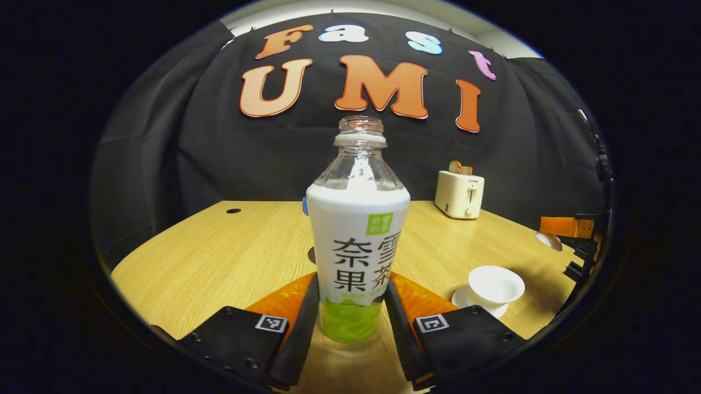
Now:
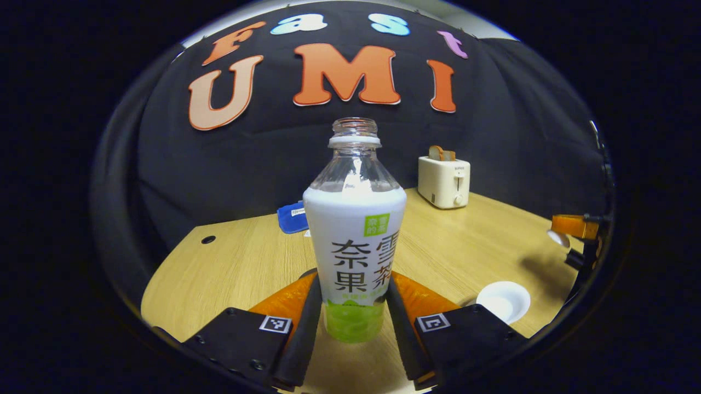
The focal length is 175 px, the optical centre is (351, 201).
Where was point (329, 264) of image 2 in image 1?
moved
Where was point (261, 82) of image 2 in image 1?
[308, 83]
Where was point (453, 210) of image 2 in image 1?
[464, 220]
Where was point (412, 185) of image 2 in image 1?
[429, 196]
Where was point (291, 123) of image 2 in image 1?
[331, 123]
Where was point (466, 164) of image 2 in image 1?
[481, 179]
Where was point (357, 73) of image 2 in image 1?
[392, 87]
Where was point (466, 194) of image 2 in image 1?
[478, 207]
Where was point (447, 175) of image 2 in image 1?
[461, 187]
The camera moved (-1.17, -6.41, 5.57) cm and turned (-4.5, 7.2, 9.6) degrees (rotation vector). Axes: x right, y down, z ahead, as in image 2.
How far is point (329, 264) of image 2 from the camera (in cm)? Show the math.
In image 1: it moved, so can't triangulate
Depth by eye ≈ 9.3 cm
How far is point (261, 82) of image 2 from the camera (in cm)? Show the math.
In image 1: (308, 83)
Lens distortion: too large to triangulate
Depth by eye ≈ 39.1 cm
